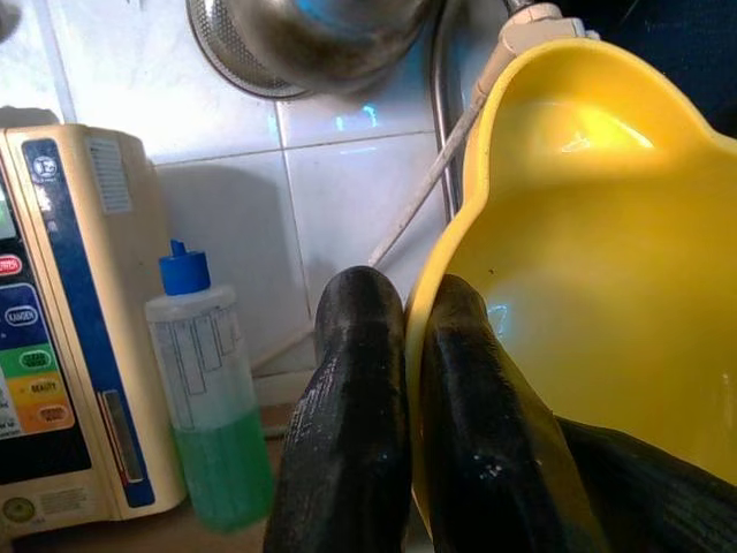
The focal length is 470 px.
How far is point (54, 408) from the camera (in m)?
0.302
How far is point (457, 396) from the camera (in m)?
0.063
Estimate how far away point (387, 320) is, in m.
0.078
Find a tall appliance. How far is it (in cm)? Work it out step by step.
Position in the image: (57, 334)
Edge pixels: (93, 127), (93, 521)
Size in the image = 521 - 127 = 394 px
Real size: about 26.5 cm
Distance = focal length * real size / size in the image = 470 * 26.5 / 394 = 31.6 cm
